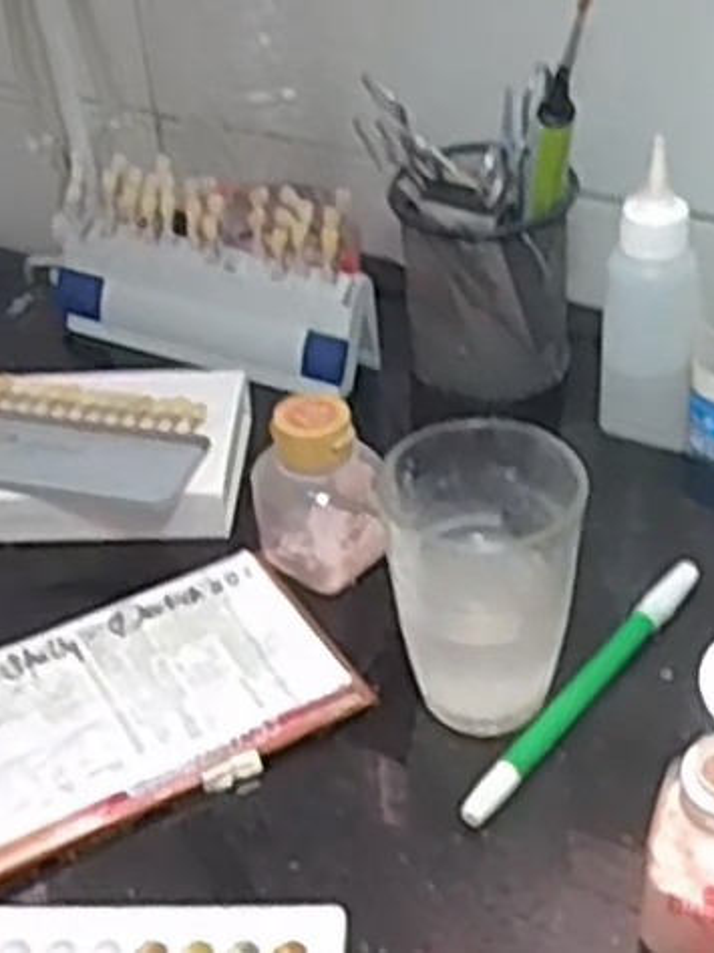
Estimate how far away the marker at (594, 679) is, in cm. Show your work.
Edge pixels: (695, 564), (463, 823)
True size parallel to the image plane ≈ 12.5 cm
Size in pixels = sqrt((695 - 463)^2 + (823 - 564)^2) = 348 px
Focal length ≈ 1340 px
Distance from the camera = focal length * true size / size in pixels = 1340 * 12.5 / 348 = 48.1 cm
